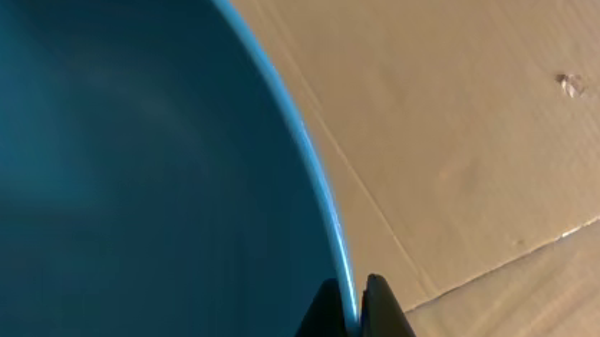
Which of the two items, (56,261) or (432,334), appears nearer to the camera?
(56,261)

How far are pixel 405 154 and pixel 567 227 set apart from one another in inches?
5.95

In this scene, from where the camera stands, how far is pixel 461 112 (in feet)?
1.29

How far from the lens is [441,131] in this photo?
404mm

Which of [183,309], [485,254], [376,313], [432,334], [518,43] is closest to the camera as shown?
[376,313]

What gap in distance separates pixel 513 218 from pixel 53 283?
358 mm

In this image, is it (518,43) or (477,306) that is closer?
(518,43)

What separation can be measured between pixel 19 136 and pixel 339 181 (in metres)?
0.33

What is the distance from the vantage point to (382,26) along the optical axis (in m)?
0.41

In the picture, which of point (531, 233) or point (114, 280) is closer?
point (114, 280)

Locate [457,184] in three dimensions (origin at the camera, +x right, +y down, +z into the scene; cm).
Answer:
(14.1, 1.4, 40.7)

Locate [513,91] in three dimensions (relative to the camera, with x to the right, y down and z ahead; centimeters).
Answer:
(18.0, -6.5, 37.5)

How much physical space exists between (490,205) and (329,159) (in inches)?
6.04

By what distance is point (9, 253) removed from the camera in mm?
149

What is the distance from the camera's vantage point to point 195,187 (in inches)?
5.19

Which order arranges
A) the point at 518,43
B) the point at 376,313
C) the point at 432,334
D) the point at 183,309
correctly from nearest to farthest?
the point at 376,313
the point at 183,309
the point at 518,43
the point at 432,334

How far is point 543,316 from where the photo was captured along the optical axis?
39.8 cm

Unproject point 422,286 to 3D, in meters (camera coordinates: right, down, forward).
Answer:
(0.117, 0.111, 0.436)

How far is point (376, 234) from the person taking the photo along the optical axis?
0.44 m

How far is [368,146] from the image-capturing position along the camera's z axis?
17.04 inches

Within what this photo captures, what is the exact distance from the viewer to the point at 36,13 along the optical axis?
13.1 cm

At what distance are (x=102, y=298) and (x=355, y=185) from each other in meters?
0.32

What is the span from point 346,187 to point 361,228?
0.04 metres
